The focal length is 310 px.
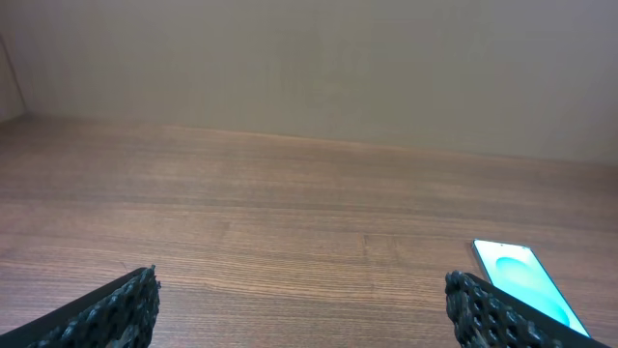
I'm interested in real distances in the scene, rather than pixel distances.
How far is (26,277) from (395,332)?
34.1 cm

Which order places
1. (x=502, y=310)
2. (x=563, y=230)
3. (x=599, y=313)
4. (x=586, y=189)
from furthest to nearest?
(x=586, y=189) → (x=563, y=230) → (x=599, y=313) → (x=502, y=310)

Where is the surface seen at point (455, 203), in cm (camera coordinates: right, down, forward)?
(21.8, 4.3, 46.7)

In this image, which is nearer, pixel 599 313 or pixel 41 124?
pixel 599 313

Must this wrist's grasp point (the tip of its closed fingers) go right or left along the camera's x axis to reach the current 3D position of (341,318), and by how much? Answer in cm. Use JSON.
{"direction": "right", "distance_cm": 3.0}

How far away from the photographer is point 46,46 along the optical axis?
22.05 inches

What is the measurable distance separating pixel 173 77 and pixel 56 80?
0.227 metres

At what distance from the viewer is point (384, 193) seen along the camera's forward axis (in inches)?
18.63

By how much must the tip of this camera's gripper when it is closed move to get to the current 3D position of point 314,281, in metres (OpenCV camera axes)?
(0.006, 0.074, 0.220)

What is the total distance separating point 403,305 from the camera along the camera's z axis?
0.299 m

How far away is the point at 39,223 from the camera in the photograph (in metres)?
0.349

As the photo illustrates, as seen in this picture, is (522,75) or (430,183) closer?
(430,183)

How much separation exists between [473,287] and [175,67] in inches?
24.09

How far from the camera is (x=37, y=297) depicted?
271mm

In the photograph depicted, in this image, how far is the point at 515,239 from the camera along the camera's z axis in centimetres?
40.6

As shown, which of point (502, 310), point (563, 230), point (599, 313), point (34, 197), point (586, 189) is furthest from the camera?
point (586, 189)

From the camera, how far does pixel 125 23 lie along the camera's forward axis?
537 millimetres

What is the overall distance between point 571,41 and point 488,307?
2.175 ft

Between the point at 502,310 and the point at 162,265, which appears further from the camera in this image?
the point at 162,265

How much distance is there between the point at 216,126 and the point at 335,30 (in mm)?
290

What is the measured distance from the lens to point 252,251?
0.343 meters

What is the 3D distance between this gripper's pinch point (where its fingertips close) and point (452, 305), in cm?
4.8

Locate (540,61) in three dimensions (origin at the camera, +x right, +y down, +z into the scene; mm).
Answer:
(411, -202, 552)

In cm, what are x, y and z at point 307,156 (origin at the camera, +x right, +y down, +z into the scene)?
(-0.3, -3.3, 55.7)

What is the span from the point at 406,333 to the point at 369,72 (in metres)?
0.440

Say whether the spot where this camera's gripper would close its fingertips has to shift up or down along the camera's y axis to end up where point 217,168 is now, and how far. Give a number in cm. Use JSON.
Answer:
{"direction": "up", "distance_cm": 4.4}

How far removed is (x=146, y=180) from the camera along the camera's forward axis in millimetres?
446
